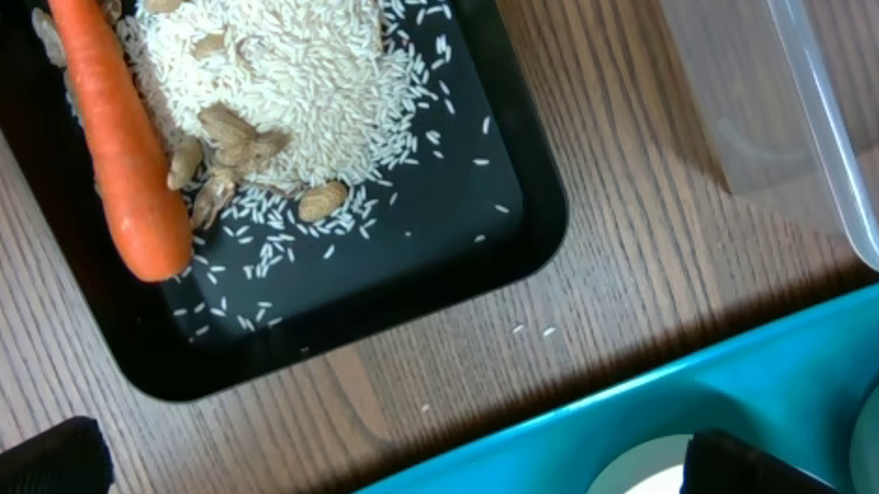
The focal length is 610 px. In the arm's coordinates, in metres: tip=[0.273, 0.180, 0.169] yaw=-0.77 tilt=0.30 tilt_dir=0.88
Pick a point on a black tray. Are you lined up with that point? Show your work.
Black tray: at (405, 273)
Going straight down, the gripper lands at: (404, 255)
Offset right in the picture ≈ 0.001 m
Offset up in the picture ≈ -0.008 m
Picture right, in the arm's axes = (cos(yaw), sin(yaw)) = (cos(-0.77), sin(-0.77)) = (0.718, -0.696)
Picture up, in the arm's axes = (-sin(yaw), cos(yaw)) = (0.696, 0.718)
Move = offset right · picture right + offset up · picture up = 0.001 · (0.718, -0.696) + (-0.008) · (0.696, 0.718) = (-0.005, -0.006) m
Target = tip + move = (0.273, 0.180) + (-0.005, -0.006) = (0.268, 0.174) m
Length of the move = √((-0.005)² + (-0.006)²) = 0.008 m
Lined up (within 0.02 m)? 0.008 < 0.02, so yes
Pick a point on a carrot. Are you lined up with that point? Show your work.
Carrot: at (144, 207)
Going straight down, the gripper lands at: (404, 255)
Offset right in the picture ≈ -0.103 m
Offset up in the picture ≈ 0.023 m
Picture right, in the arm's axes = (cos(yaw), sin(yaw)) = (cos(-0.77), sin(-0.77)) = (0.718, -0.696)
Picture up, in the arm's axes = (-sin(yaw), cos(yaw)) = (0.696, 0.718)
Move = offset right · picture right + offset up · picture up = -0.103 · (0.718, -0.696) + 0.023 · (0.696, 0.718) = (-0.058, 0.088) m
Target = tip + move = (0.273, 0.180) + (-0.058, 0.088) = (0.215, 0.268) m
Length of the move = √((-0.058)² + 0.088²) = 0.105 m
Lined up (within 0.02 m)? 0.105 ≥ 0.02, so no
